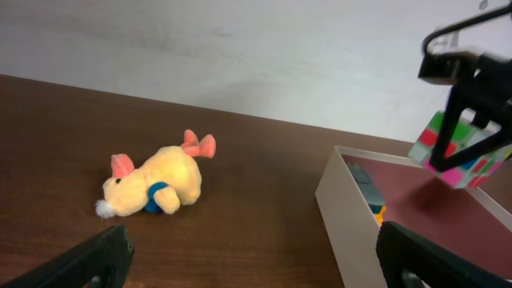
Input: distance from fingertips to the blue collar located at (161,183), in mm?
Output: 231 millimetres
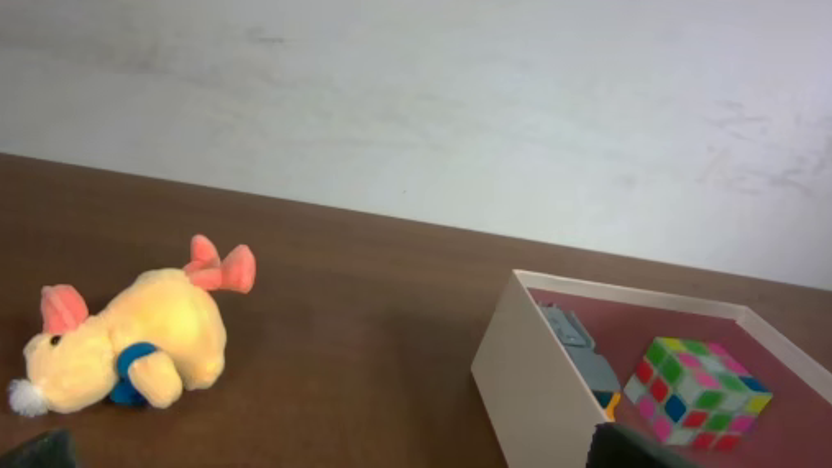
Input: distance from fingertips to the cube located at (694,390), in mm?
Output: 363 millimetres
